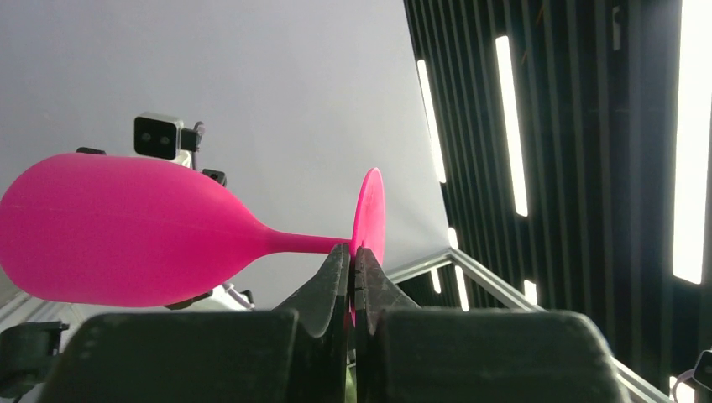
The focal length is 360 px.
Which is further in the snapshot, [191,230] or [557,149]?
[557,149]

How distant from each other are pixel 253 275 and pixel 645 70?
1.938 metres

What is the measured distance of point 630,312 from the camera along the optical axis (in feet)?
6.802

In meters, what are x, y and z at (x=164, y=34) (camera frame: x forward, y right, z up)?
(0.723, -0.384, 0.337)

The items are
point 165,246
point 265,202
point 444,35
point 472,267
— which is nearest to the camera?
point 165,246

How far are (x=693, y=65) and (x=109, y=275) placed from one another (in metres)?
1.956

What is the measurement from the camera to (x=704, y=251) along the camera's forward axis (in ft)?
5.176

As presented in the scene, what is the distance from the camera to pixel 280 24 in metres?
0.771

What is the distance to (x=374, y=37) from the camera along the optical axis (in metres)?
0.826

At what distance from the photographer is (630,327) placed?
210.2 centimetres

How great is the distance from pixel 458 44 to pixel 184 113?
7.931 feet

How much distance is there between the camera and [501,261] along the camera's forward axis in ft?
9.621

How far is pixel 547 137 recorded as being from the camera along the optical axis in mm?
2224

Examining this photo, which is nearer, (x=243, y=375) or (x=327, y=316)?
(x=243, y=375)

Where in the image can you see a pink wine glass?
[109, 231]

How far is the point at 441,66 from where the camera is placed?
2.940 metres

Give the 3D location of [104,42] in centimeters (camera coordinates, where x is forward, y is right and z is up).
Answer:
(70.0, -49.1, 31.2)

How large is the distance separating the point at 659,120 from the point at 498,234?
136.7 centimetres
